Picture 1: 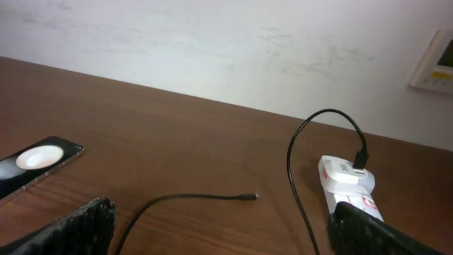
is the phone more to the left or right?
left
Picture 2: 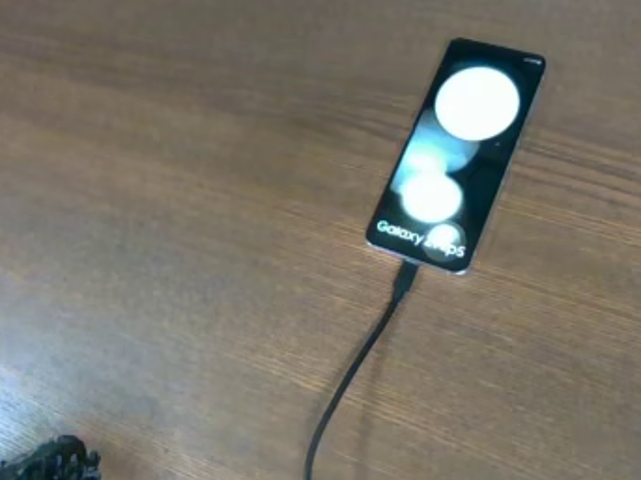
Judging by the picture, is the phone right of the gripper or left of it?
right
